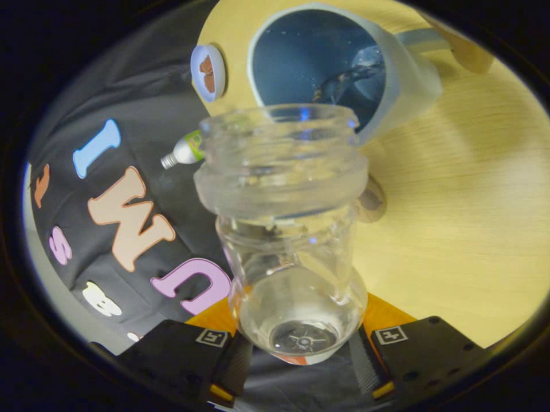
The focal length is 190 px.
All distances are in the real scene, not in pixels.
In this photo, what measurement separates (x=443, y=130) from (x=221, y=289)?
826 millimetres

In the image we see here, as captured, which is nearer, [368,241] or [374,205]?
[374,205]

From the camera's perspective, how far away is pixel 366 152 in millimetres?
172

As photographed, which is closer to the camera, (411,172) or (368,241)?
(411,172)

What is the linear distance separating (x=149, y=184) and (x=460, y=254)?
2.726ft

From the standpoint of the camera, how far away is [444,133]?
88 mm

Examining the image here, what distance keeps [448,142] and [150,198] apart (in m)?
0.776

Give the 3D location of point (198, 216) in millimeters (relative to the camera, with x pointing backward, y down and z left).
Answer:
(-655, 42, 285)

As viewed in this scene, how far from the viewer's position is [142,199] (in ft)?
1.880

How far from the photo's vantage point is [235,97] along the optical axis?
321 millimetres

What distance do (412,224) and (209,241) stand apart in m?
0.656

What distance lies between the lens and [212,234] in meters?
0.675

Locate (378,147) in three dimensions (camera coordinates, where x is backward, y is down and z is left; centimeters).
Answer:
(-15.5, -6.8, -9.9)

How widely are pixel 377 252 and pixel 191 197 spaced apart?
24.47 inches

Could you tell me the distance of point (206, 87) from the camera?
1.178ft

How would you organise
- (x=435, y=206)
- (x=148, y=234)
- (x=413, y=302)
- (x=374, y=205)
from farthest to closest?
(x=148, y=234)
(x=413, y=302)
(x=374, y=205)
(x=435, y=206)

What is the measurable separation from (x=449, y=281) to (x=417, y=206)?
149mm

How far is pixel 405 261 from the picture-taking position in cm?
21.9

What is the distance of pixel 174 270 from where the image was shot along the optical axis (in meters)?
0.610

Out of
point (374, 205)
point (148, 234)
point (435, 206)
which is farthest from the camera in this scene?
point (148, 234)

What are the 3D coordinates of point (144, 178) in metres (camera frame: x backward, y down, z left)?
(-0.571, -0.121, 0.498)

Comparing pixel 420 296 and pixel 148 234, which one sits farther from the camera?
pixel 148 234

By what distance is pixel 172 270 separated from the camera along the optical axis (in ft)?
1.999
